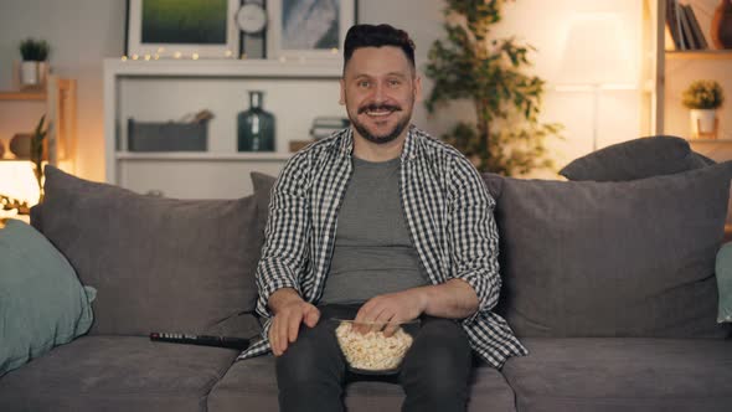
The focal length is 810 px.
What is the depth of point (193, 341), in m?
1.990
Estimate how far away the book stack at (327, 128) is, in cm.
394.3
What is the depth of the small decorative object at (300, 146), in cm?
394.9
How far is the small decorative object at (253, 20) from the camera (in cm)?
395.3
